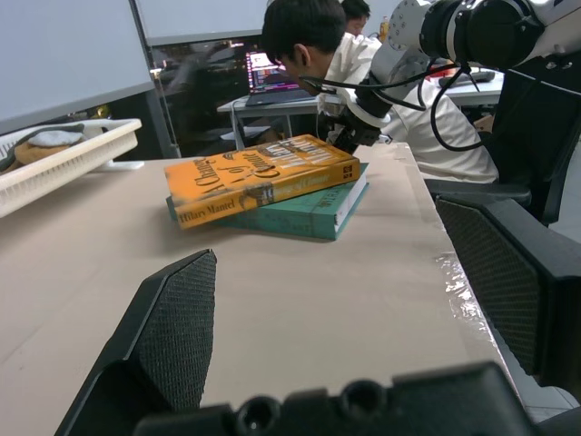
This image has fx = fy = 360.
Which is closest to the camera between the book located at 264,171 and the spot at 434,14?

The spot at 434,14 is closest.

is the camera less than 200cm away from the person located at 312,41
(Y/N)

Y

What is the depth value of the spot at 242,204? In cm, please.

Maybe 41.0cm.

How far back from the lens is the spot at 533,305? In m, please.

The camera is 0.064m from the spot at 533,305.

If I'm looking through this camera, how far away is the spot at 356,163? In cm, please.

Close to 45.3cm.

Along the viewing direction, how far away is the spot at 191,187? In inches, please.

I'd say 16.8in.

